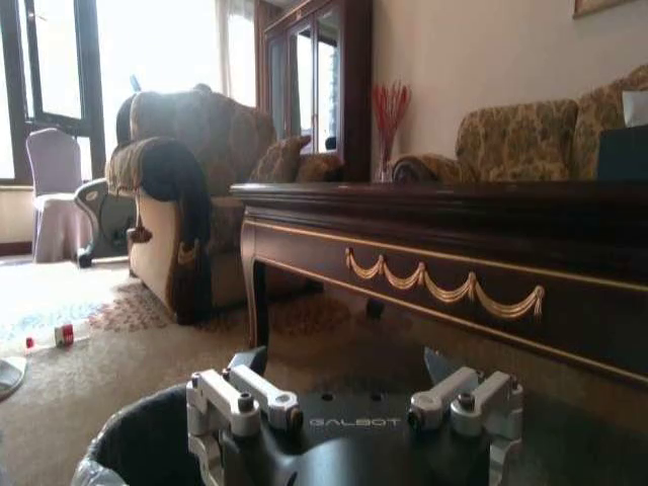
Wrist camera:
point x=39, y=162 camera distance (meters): 3.06
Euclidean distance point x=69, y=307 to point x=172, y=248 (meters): 0.76
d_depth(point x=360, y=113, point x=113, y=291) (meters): 1.31
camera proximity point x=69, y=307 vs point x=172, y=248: point x=172, y=248
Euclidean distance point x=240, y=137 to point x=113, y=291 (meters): 1.09
